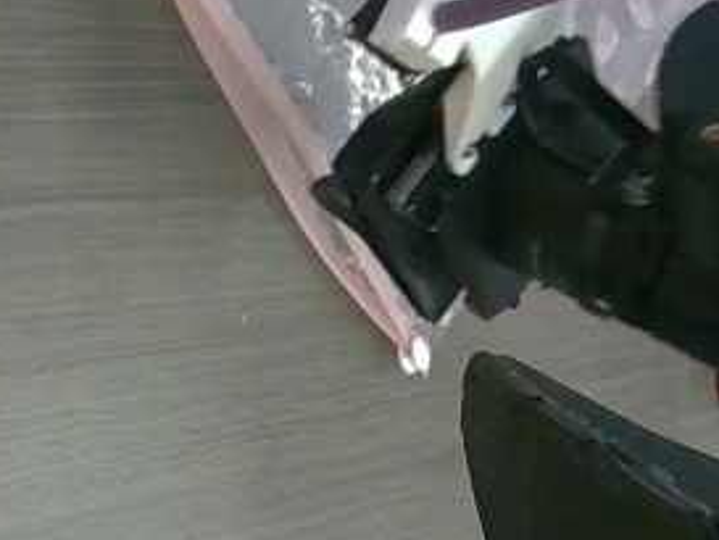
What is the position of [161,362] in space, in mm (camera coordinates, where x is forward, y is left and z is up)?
(423, 82, -38)

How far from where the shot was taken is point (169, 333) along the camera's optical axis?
42.6cm

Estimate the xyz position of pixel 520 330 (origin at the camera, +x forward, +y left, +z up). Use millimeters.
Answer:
(580, -84, -32)

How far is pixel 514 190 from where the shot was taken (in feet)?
1.05

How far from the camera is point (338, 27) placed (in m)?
0.49

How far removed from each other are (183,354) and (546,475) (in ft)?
1.06

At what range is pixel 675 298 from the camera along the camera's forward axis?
297 millimetres

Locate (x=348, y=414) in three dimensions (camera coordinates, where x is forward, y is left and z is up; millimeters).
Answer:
(495, 7, -68)

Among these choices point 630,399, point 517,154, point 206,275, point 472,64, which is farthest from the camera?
point 630,399

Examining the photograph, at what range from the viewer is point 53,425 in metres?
0.39

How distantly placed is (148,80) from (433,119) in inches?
5.98

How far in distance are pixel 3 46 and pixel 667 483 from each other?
0.33 m

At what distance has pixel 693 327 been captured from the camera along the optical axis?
0.30 m

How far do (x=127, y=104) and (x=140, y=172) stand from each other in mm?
28

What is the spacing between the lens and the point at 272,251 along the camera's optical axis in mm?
462

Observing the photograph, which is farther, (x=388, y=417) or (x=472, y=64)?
(x=388, y=417)

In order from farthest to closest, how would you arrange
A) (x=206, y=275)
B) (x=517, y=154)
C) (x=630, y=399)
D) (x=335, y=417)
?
1. (x=630, y=399)
2. (x=335, y=417)
3. (x=206, y=275)
4. (x=517, y=154)

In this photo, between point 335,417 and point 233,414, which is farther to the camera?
point 335,417

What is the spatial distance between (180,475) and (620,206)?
0.723 feet

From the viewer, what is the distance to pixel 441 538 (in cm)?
54.0

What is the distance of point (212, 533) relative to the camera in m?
0.44

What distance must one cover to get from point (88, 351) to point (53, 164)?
0.246ft

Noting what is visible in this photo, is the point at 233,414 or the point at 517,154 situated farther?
the point at 233,414
